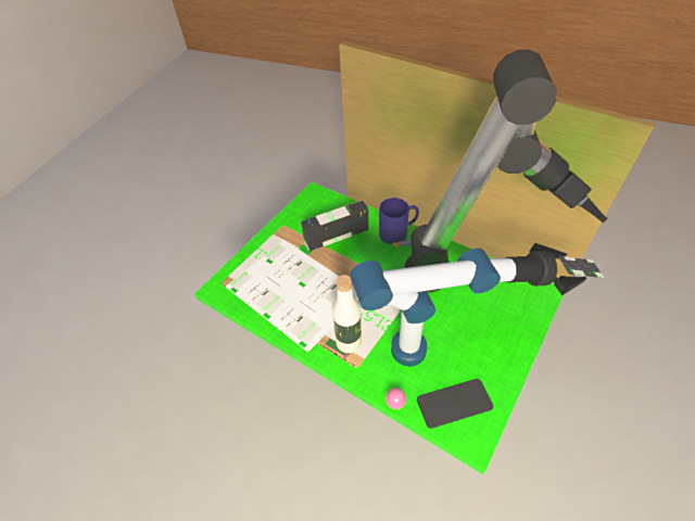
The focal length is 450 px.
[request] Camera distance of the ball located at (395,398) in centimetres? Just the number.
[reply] 92.3
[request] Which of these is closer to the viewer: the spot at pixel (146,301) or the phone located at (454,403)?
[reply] phone located at (454,403)
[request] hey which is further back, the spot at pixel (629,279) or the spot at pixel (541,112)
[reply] spot at pixel (629,279)
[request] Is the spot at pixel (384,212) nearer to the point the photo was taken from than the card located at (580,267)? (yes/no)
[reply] No.
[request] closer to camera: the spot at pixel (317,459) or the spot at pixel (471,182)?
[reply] spot at pixel (471,182)
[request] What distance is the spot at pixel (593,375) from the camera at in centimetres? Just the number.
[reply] 193.9
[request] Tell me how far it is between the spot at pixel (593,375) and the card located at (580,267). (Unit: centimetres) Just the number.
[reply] 121.7
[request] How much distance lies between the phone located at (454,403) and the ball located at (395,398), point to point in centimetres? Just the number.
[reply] 12.7
